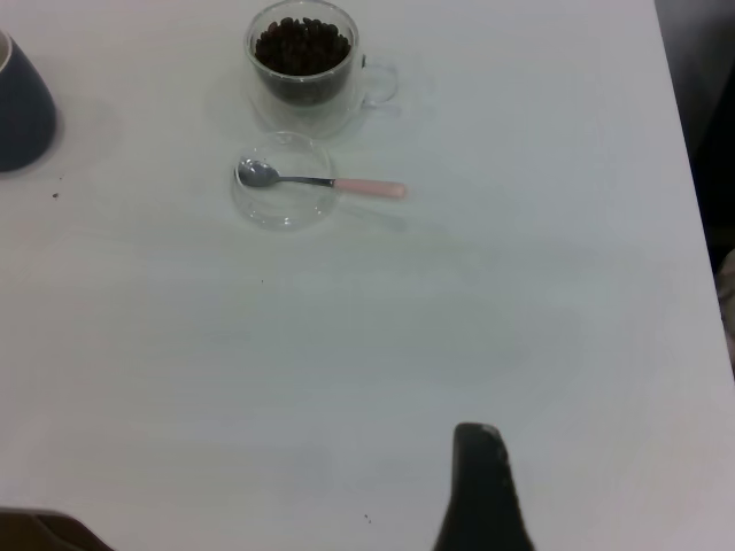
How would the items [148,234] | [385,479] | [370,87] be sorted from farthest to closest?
[370,87] > [148,234] > [385,479]

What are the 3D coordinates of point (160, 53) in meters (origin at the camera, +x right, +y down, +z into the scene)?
(-0.183, -0.209, 0.642)

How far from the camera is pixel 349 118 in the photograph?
1.986 feet

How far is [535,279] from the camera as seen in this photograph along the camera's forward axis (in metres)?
0.53

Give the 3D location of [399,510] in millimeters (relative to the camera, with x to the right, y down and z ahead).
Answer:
(24, 146, 446)

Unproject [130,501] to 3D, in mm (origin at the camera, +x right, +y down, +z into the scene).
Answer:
(-147, 140, 448)

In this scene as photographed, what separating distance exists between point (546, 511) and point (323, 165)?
0.32 m

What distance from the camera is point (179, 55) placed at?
640mm

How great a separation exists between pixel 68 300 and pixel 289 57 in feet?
0.82

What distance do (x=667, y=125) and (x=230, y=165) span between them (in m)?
0.37

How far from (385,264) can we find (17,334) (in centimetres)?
27.1

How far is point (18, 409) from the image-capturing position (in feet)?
1.57

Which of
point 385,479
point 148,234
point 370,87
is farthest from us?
point 370,87

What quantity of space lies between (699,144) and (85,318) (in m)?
0.91

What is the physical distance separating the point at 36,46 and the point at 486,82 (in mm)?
411

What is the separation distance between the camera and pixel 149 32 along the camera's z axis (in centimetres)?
65.4

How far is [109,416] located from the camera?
47.5cm

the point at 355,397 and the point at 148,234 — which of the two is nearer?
the point at 355,397

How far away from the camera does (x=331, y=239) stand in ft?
1.79

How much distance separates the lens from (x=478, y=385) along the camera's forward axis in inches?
19.19

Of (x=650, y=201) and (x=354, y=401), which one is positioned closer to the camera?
(x=354, y=401)

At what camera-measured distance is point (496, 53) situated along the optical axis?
0.64m

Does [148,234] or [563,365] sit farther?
[148,234]
